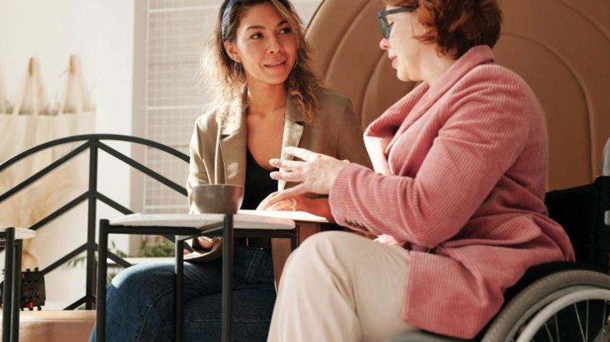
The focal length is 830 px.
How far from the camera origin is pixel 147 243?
185 inches

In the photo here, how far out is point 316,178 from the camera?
1.57 meters

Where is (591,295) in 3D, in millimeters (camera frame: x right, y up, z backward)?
(481, -210, -1408)

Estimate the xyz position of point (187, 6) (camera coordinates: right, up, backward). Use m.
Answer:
(-0.70, 0.98, -4.88)

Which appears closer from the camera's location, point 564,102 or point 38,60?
point 564,102

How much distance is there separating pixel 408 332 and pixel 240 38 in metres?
1.20

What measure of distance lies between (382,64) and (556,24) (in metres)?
0.59

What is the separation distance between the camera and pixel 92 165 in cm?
290

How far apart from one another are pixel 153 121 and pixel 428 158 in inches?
139

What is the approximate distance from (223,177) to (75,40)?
3.35m

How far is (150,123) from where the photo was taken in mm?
4818

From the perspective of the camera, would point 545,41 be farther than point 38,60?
No

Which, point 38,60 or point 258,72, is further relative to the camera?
point 38,60

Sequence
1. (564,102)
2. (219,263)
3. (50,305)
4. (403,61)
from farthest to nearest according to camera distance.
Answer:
1. (50,305)
2. (564,102)
3. (219,263)
4. (403,61)

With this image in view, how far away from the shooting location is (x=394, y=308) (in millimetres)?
1407

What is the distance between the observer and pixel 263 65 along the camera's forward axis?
7.52 feet

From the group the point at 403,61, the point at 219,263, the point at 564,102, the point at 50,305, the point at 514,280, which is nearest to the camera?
the point at 514,280

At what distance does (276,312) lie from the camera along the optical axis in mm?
1440

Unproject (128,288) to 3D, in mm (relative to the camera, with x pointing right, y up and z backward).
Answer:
(-412, -276, -1925)

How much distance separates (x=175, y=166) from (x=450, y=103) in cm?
337

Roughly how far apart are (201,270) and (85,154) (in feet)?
10.4

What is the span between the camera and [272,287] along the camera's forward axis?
209 cm

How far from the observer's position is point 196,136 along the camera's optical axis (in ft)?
7.61
